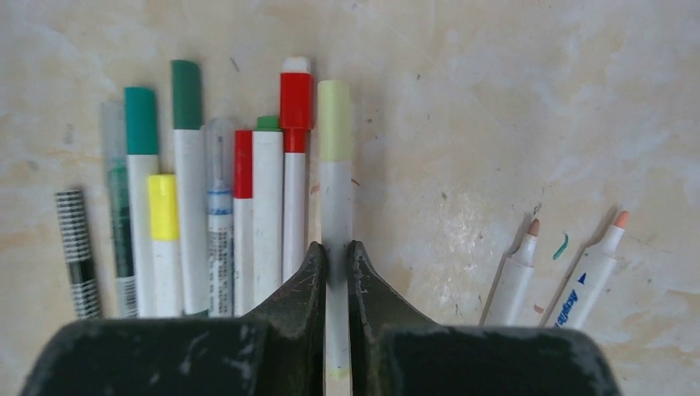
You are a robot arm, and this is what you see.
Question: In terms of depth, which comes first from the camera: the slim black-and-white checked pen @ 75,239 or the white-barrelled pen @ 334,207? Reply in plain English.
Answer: I'd say the white-barrelled pen.

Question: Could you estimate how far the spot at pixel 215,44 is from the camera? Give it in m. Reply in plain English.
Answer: Looks like 0.162m.

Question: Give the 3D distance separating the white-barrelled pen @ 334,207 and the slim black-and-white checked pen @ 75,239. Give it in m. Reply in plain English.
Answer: About 0.139m.

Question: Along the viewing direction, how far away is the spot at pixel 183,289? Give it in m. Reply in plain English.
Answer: 0.168m, roughly.

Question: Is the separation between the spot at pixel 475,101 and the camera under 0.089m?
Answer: no

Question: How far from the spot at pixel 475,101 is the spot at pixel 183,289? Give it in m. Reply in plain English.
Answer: roughly 0.160m

